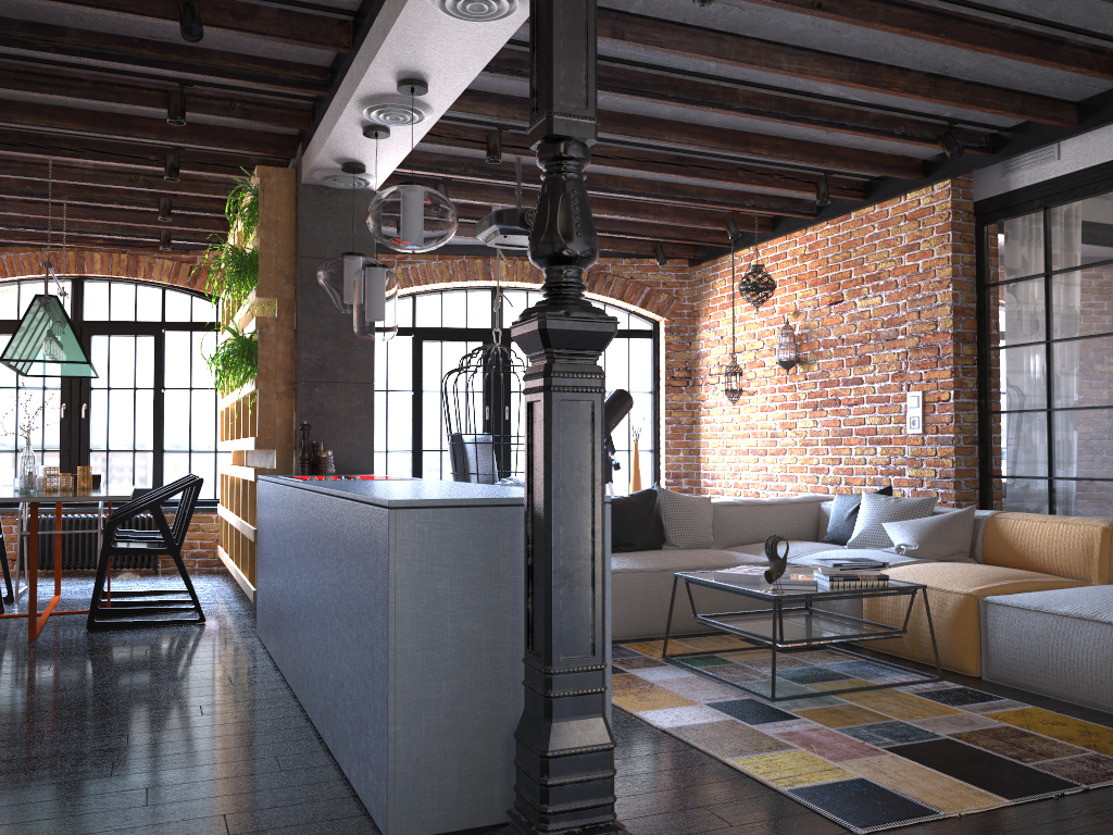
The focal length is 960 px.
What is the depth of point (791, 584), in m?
3.894
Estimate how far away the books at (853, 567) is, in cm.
404.3
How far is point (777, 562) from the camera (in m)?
3.759
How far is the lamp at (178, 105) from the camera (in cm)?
457.3
